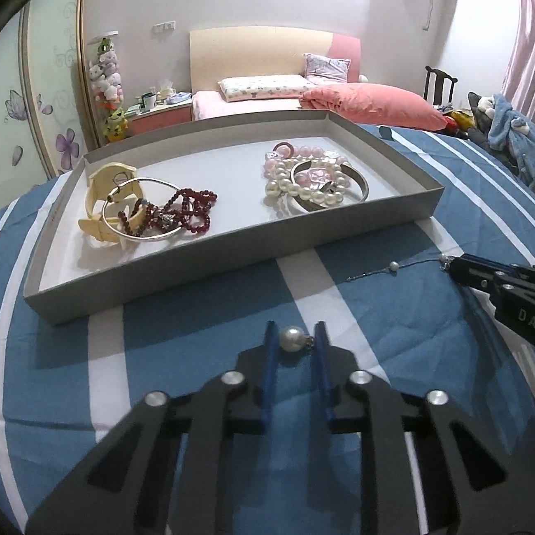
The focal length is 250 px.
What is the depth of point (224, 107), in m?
1.260
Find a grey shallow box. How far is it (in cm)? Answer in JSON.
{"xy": [231, 264], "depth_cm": 14.6}
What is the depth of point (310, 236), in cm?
15.7
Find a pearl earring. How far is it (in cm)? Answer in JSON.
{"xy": [291, 338], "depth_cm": 11.7}
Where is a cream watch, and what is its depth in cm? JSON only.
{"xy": [103, 193], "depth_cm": 16.3}
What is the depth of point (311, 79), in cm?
160.9
